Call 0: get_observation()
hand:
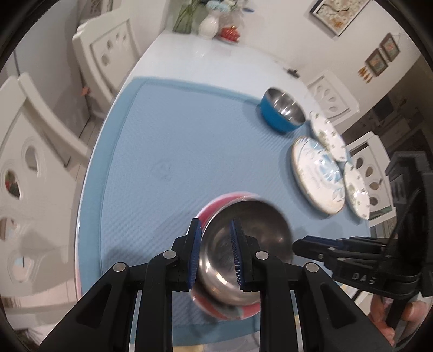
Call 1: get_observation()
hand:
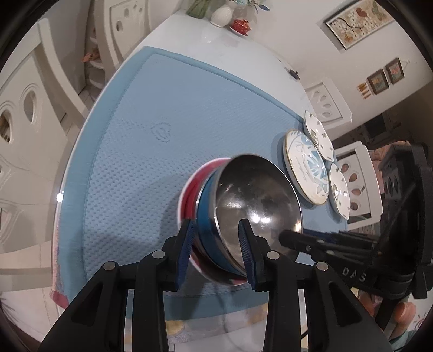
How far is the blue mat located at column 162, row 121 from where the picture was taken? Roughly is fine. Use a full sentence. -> The blue mat located at column 162, row 121 lies at roughly 219 mm from the camera.
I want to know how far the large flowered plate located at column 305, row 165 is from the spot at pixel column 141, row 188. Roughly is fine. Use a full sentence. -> Between the large flowered plate located at column 305, row 165 and the spot at pixel column 141, row 188, the distance is 362 mm.
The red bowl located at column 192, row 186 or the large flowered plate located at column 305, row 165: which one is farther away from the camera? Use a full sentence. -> Seen from the camera, of the red bowl located at column 192, row 186 and the large flowered plate located at column 305, row 165 the further one is the large flowered plate.
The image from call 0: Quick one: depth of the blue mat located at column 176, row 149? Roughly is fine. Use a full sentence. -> The camera is separated from the blue mat located at column 176, row 149 by 243 mm.
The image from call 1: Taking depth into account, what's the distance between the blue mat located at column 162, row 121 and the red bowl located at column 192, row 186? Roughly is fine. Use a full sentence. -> Going straight from the blue mat located at column 162, row 121 to the red bowl located at column 192, row 186 covers 125 mm.
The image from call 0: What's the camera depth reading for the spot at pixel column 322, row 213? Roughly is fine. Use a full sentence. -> Looking through the camera, the spot at pixel column 322, row 213 is about 296 mm away.
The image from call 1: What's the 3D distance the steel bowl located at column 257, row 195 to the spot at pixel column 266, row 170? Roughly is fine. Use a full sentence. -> The 3D distance between the steel bowl located at column 257, row 195 and the spot at pixel column 266, row 170 comes to 29 mm.
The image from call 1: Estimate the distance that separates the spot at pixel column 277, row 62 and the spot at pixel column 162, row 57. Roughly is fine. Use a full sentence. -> The segment joining the spot at pixel column 277, row 62 and the spot at pixel column 162, row 57 has a length of 670 mm.
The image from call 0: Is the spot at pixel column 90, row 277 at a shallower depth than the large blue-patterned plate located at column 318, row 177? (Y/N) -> Y
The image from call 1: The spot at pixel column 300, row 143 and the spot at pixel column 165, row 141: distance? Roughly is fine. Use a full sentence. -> The direct distance between the spot at pixel column 300, row 143 and the spot at pixel column 165, row 141 works out to 324 mm.
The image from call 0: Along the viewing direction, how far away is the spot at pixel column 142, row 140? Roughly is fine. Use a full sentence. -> In camera coordinates, the spot at pixel column 142, row 140 has a depth of 229 mm.
